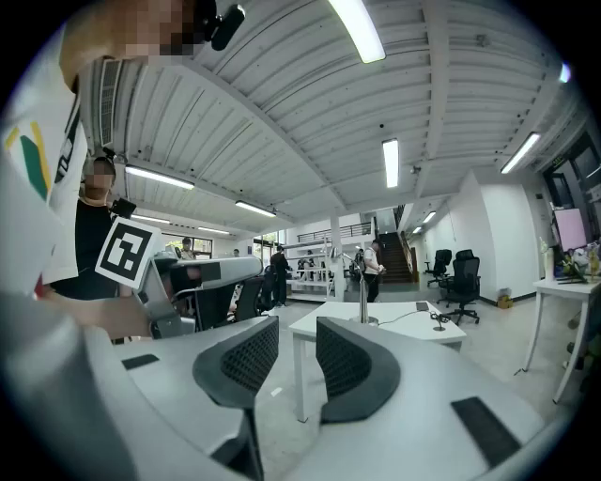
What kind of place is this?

An indoor office or workshop

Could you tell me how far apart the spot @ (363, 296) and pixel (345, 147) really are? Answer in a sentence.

The estimated distance from pixel (345, 147) to the spot @ (363, 296) is 2.30 metres.

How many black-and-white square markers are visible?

One

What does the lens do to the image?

It gives a wide fisheye view with curved lines and dark corners.

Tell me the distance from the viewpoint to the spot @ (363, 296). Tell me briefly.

The spot @ (363, 296) lies at roughly 0.64 metres from the camera.

